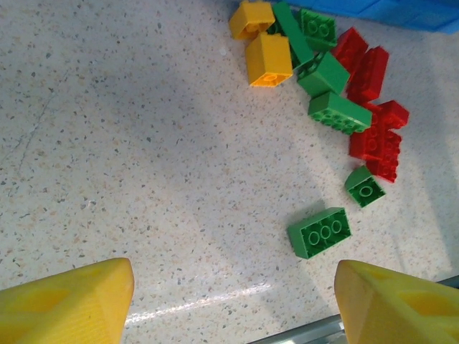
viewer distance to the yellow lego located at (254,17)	25.7 cm
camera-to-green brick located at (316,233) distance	27.6 cm
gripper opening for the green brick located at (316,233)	3.4 cm
